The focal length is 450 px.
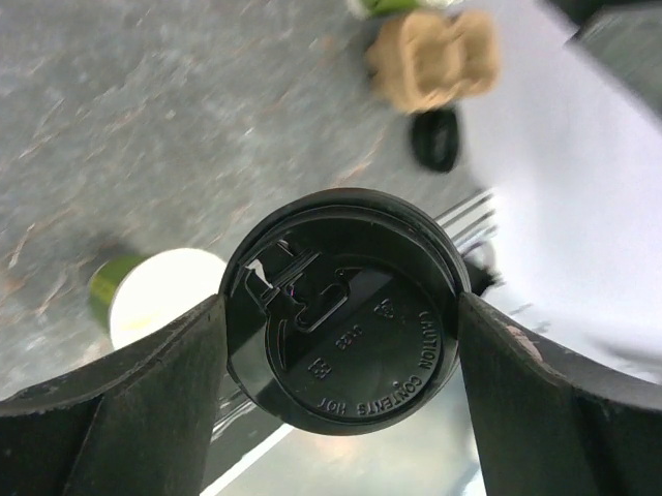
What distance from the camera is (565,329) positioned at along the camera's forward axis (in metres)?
0.787

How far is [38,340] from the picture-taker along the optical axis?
34.2cm

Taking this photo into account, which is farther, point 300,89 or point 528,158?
point 528,158

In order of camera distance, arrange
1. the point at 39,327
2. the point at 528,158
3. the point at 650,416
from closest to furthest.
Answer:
1. the point at 650,416
2. the point at 39,327
3. the point at 528,158

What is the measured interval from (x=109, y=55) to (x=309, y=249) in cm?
31.2

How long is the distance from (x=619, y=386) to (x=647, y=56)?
0.164m

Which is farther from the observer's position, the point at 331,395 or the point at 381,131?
the point at 381,131

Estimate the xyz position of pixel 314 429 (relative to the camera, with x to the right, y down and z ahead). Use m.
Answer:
(-0.006, 0.064, 0.157)

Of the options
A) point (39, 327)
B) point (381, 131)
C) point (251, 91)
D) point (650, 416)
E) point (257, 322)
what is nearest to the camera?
point (650, 416)

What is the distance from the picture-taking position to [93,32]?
351mm

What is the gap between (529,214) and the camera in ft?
2.441

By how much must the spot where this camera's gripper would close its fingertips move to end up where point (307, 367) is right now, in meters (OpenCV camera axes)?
(-0.012, 0.022, 0.003)

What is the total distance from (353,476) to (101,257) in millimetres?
426

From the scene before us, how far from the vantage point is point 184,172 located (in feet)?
1.339

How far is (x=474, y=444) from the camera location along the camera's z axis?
2.652 ft

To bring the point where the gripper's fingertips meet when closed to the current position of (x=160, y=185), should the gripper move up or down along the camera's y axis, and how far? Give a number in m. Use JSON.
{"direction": "up", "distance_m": 0.074}

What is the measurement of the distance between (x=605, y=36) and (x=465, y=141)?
2.028 ft

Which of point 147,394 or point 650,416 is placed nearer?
point 650,416

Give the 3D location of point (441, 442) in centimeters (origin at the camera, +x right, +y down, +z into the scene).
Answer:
(18.3, 32.3, 73.1)

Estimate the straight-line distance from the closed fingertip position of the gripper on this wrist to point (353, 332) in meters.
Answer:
0.010

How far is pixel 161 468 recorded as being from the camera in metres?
0.090

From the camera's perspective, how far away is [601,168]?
63.4 cm

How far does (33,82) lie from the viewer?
32.8 centimetres

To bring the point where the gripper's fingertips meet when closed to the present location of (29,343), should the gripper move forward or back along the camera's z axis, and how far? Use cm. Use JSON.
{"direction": "forward", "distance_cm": 18.9}

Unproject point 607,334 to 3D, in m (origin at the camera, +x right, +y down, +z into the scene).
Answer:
(0.467, 0.146, 0.732)

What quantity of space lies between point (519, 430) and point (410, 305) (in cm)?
6.1

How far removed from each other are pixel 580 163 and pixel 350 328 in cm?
64.0
